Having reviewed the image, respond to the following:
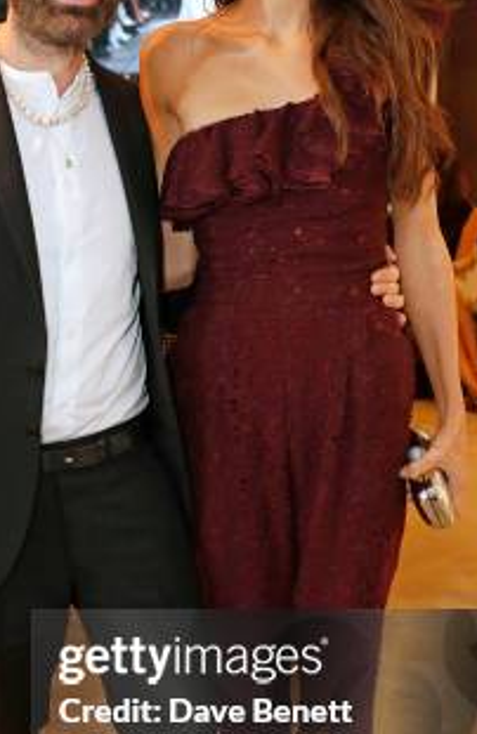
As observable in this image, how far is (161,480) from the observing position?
2.02 metres

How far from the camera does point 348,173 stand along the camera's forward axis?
6.47 feet

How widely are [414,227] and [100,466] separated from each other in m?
0.62

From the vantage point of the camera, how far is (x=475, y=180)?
26.2ft

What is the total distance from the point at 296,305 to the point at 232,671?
0.59 meters

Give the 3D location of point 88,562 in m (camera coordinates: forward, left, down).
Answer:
(1.99, 0.22, 0.29)

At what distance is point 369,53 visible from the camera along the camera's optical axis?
2.00m

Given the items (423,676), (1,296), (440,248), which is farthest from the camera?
(423,676)

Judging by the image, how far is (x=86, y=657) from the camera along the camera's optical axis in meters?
2.22

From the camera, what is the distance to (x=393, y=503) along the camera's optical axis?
6.68ft

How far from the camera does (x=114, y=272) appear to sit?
1.93m

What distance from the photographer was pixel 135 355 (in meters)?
2.01

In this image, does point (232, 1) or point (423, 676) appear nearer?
point (232, 1)

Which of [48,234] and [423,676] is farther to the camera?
[423,676]

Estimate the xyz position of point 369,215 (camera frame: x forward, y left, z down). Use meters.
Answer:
(2.01, -0.19, -0.22)

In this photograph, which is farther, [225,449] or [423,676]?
[423,676]

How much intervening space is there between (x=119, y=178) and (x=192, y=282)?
0.75 ft

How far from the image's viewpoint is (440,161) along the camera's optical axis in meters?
2.23

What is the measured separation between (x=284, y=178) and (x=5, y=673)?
827mm

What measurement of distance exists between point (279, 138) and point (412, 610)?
7.82 feet

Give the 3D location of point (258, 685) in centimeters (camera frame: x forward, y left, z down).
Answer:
(214, -3, 51)

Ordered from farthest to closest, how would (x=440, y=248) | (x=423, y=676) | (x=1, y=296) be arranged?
(x=423, y=676) → (x=440, y=248) → (x=1, y=296)

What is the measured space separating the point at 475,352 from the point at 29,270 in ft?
16.1
